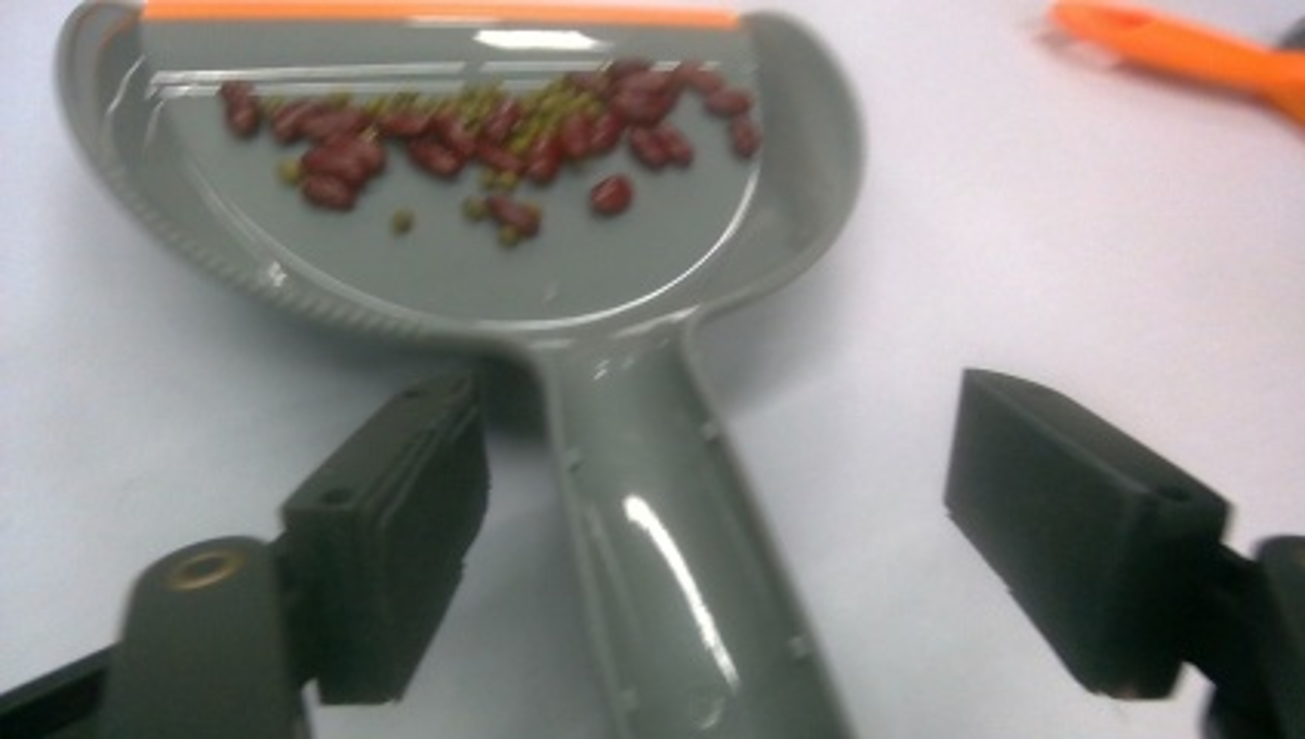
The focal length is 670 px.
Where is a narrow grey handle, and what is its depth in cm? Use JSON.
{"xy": [635, 509], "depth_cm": 12.9}
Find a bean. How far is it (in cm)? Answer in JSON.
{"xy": [614, 192], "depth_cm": 17.5}
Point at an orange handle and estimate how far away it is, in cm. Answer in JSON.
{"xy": [1161, 41], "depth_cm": 25.9}
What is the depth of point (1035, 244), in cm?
20.1
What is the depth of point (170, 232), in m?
0.142
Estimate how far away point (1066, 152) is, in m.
0.230
